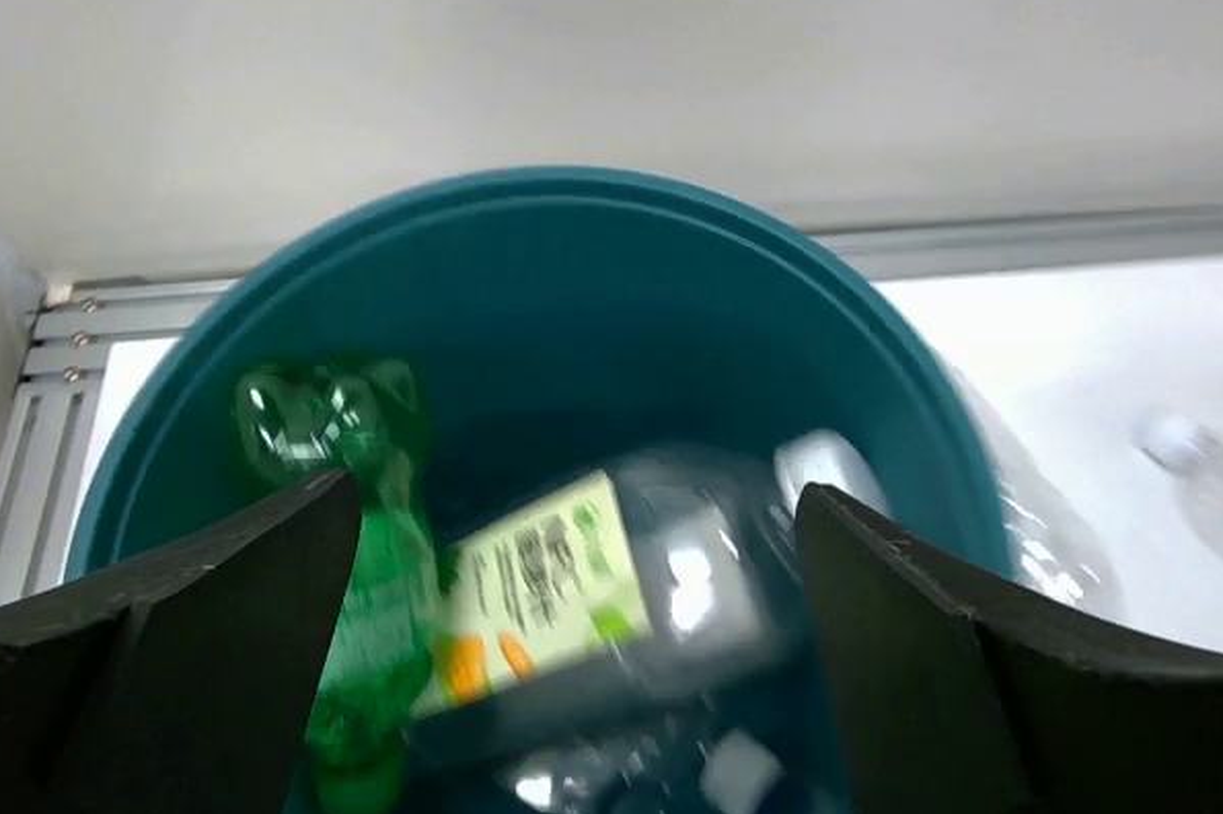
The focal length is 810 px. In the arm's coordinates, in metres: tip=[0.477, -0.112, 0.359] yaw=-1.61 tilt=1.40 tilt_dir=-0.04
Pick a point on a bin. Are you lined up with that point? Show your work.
Bin: pixel (586, 315)
Spot straight below the gripper: (590, 648)
Offset right in the image ≈ -0.004 m
Offset up in the image ≈ 0.128 m
Image right, in the arm's axes = (cos(yaw), sin(yaw)) = (cos(-1.61), sin(-1.61)) = (-0.039, -0.999)
Image up, in the arm's axes = (-sin(yaw), cos(yaw)) = (0.999, -0.039)
Move = offset right × image right + offset up × image up = -0.004 × (-0.039, -0.999) + 0.128 × (0.999, -0.039) = (0.128, -0.001) m
New position = tip + move = (0.477, -0.112) + (0.128, -0.001) = (0.605, -0.113) m
Length of the move = √(0.128² + (-0.001)²) = 0.128 m
Lined up (within 0.02 m)? 0.128 ≥ 0.02, so no
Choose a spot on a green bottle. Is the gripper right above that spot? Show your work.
Green bottle: pixel (348, 414)
Spot straight below the gripper: (590, 648)
Offset right in the image ≈ -0.073 m
Offset up in the image ≈ 0.058 m
Image right, in the arm's axes = (cos(yaw), sin(yaw)) = (cos(-1.61), sin(-1.61)) = (-0.039, -0.999)
Image up, in the arm's axes = (-sin(yaw), cos(yaw)) = (0.999, -0.039)
Move = offset right × image right + offset up × image up = -0.073 × (-0.039, -0.999) + 0.058 × (0.999, -0.039) = (0.061, 0.071) m
New position = tip + move = (0.477, -0.112) + (0.061, 0.071) = (0.538, -0.041) m
Length of the move = √(0.061² + 0.071²) = 0.094 m
Lined up (within 0.02 m)? 0.094 ≥ 0.02, so no
